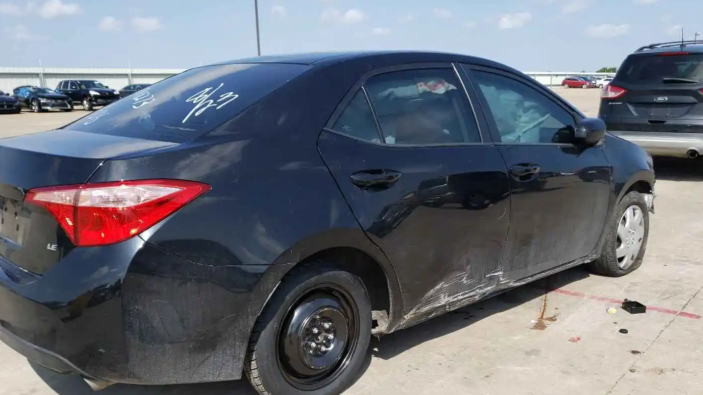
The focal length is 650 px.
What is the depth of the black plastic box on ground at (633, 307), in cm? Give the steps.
Edge pixels: (621, 304), (646, 310)
True size ≈ 17.7 cm
Size in pixels = √((646 - 621)² + (310 - 304)²) = 26 px
Distance from the camera = focal length × true size / size in pixels = 650 × 17.7 / 26 = 442.5 cm
